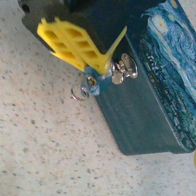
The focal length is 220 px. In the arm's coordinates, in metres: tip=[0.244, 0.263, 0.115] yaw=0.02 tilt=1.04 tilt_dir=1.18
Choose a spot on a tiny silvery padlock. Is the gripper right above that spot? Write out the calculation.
Tiny silvery padlock: pixel (124, 69)
Going straight down, the gripper lands at: (11, 161)
Offset right in the image ≈ 0.073 m
Offset up in the image ≈ 0.075 m
Image right, in the arm's axes = (cos(yaw), sin(yaw)) = (cos(0.02), sin(0.02)) = (1.000, 0.020)
Image up, in the arm's axes = (-sin(yaw), cos(yaw)) = (-0.020, 1.000)
Move = offset right · image right + offset up · image up = 0.073 · (1.000, 0.020) + 0.075 · (-0.020, 1.000) = (0.071, 0.076) m
New position = tip + move = (0.244, 0.263) + (0.071, 0.076) = (0.315, 0.339) m
Length of the move = √(0.071² + 0.076²) = 0.104 m
Lined up (within 0.02 m)? 0.104 ≥ 0.02, so no
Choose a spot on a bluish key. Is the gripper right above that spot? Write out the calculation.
Bluish key: pixel (93, 84)
Going straight down, the gripper lands at: (11, 161)
Offset right in the image ≈ 0.038 m
Offset up in the image ≈ 0.053 m
Image right, in the arm's axes = (cos(yaw), sin(yaw)) = (cos(0.02), sin(0.02)) = (1.000, 0.020)
Image up, in the arm's axes = (-sin(yaw), cos(yaw)) = (-0.020, 1.000)
Move = offset right · image right + offset up · image up = 0.038 · (1.000, 0.020) + 0.053 · (-0.020, 1.000) = (0.037, 0.054) m
New position = tip + move = (0.244, 0.263) + (0.037, 0.054) = (0.281, 0.317) m
Length of the move = √(0.037² + 0.054²) = 0.065 m
Lined up (within 0.02 m)? 0.065 ≥ 0.02, so no
